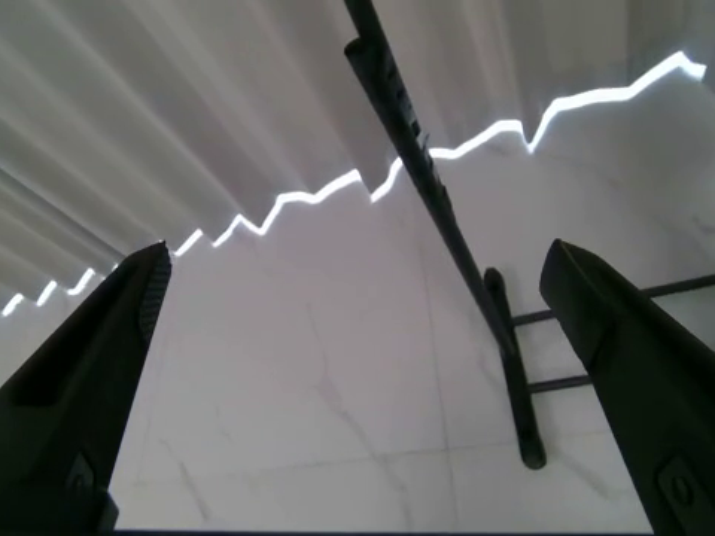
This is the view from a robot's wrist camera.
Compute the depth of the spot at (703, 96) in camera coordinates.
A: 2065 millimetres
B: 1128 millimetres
B: 1128 millimetres
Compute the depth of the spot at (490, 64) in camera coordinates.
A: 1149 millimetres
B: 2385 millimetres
A: 1149 millimetres
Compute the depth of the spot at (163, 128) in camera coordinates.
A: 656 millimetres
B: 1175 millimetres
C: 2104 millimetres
B: 1175 millimetres
